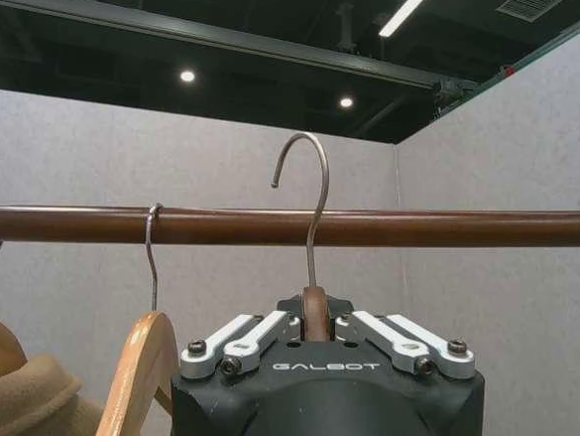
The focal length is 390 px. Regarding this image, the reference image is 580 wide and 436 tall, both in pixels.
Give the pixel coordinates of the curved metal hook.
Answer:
[324,180]

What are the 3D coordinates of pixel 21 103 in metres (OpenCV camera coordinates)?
(-1.160, -0.493, 1.679)

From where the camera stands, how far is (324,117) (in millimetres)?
6070

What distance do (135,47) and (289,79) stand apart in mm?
1847

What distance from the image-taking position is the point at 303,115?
19.296 ft

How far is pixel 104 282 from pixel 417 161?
1662mm

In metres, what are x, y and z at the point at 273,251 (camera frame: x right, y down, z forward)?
(-0.083, 0.167, 1.935)

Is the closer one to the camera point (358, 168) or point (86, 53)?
point (358, 168)

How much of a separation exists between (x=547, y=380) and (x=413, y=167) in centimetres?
119.0

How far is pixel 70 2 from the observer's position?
3091 millimetres

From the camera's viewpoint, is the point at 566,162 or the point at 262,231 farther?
the point at 566,162

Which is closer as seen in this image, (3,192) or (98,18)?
(3,192)

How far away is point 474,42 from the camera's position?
4.171 meters

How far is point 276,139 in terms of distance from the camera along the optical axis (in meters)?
2.084

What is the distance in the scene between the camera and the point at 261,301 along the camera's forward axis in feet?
6.270

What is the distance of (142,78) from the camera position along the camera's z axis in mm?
5182

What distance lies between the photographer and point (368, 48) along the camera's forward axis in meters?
4.456

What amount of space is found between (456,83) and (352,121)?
2.079m
